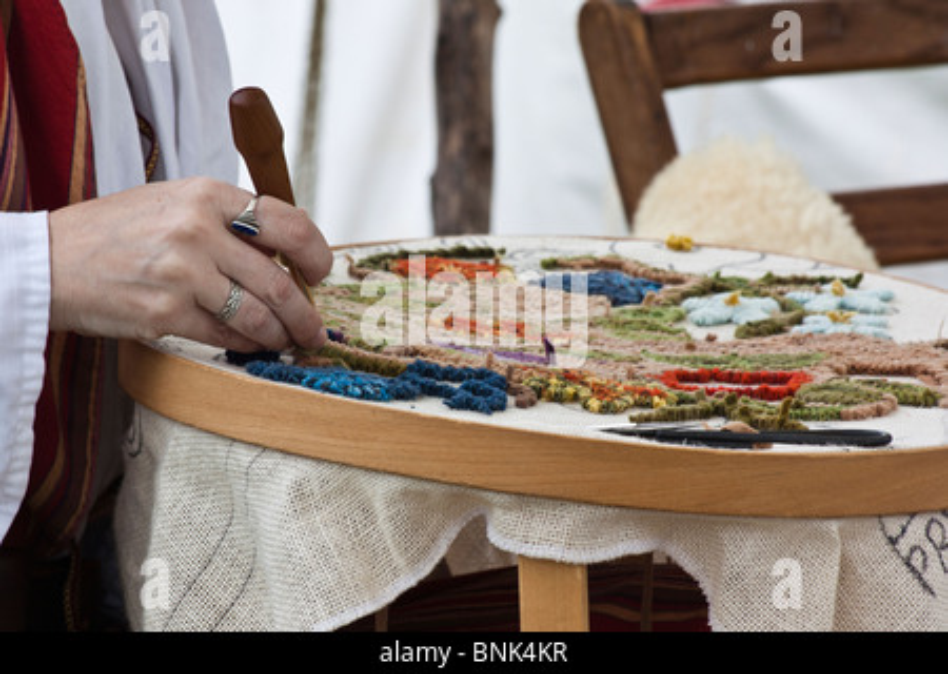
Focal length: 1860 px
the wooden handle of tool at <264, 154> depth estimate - 31.8 inches
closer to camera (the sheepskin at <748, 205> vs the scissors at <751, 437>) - the scissors
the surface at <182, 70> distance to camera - 39.1 inches
